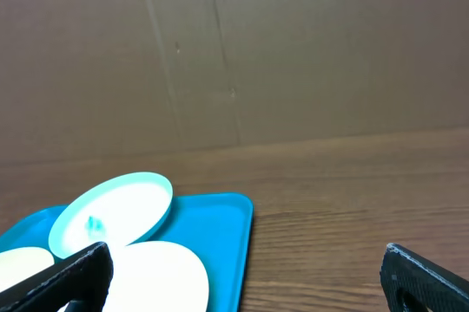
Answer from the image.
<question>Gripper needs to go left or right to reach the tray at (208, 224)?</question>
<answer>left</answer>
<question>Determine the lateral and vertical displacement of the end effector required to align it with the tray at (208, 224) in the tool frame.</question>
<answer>5.5 centimeters left, 19.0 centimeters down</answer>
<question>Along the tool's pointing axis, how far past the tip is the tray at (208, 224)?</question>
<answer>25.8 centimeters</answer>
